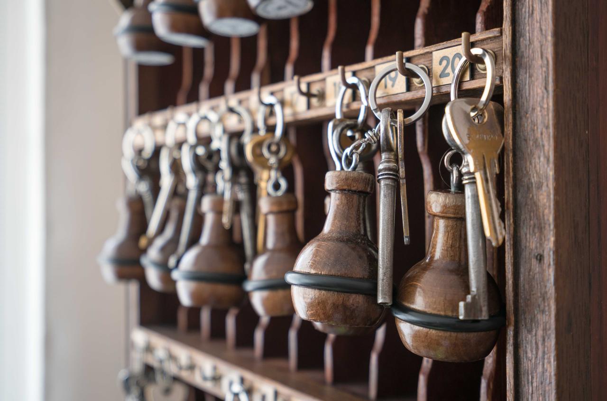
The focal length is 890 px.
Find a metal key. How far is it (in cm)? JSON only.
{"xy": [473, 246], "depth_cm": 37.1}
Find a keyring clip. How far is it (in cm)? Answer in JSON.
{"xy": [487, 83], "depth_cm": 38.0}
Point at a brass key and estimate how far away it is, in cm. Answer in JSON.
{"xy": [480, 155], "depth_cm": 37.1}
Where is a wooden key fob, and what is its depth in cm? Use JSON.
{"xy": [444, 293], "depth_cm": 37.9}
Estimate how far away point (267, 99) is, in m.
0.51
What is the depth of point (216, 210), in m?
0.53
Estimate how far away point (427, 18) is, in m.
0.45
